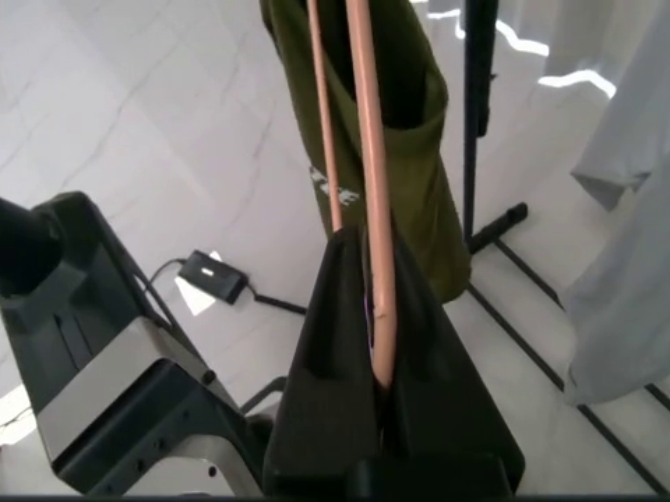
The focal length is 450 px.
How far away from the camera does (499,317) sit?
1143 mm

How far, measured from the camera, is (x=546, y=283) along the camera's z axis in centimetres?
115.2

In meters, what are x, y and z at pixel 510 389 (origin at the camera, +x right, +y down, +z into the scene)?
(0.413, 0.328, 1.075)

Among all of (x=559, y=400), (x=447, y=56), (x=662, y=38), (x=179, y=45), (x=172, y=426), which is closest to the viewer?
(x=172, y=426)

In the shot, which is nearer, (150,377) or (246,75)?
(150,377)

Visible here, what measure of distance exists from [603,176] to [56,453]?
2.718ft

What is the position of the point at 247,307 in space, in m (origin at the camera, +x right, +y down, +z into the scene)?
(-0.259, 0.167, 1.343)

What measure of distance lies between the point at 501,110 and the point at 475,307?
0.658m

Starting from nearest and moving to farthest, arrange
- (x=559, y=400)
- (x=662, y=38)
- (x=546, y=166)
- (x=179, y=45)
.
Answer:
(x=662, y=38) < (x=559, y=400) < (x=546, y=166) < (x=179, y=45)

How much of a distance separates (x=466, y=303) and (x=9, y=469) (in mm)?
1399

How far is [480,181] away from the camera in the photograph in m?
1.340

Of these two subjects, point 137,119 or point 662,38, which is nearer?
point 662,38

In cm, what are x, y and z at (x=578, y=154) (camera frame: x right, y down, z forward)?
(69.2, -27.6, 129.6)

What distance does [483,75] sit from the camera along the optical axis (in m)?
0.728

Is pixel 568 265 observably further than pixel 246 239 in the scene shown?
No

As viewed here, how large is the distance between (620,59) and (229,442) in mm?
1464

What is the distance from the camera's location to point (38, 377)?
42.7cm

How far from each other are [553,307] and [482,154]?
1.676 ft

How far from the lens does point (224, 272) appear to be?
135.5cm

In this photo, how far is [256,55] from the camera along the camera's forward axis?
72.74 inches

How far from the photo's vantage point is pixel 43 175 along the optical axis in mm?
1862

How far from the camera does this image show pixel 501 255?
3.993 ft

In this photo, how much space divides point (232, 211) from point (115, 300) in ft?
3.650
